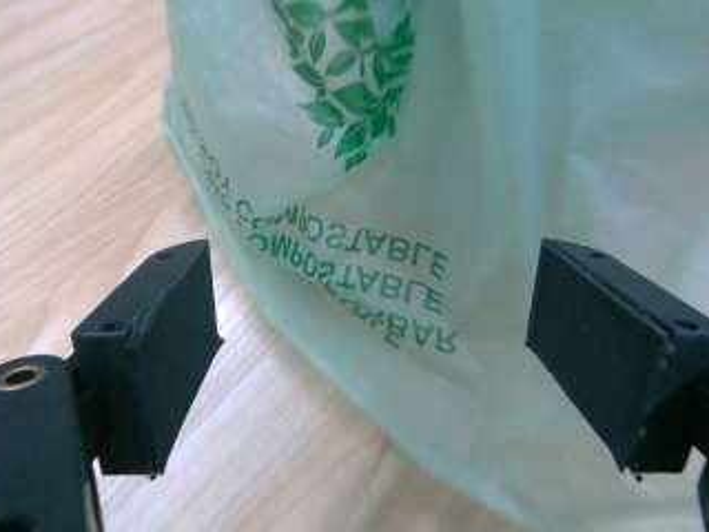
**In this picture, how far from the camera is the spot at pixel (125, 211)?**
Maybe 20.6 centimetres.

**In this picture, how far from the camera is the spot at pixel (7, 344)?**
Maybe 17.1 centimetres.

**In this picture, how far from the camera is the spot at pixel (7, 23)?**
Maybe 29.7 centimetres.

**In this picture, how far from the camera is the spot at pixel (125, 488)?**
Maybe 14.5 centimetres.

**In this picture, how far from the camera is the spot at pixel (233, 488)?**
Maybe 14.5 centimetres.

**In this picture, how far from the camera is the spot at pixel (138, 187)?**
Maybe 21.4 centimetres.

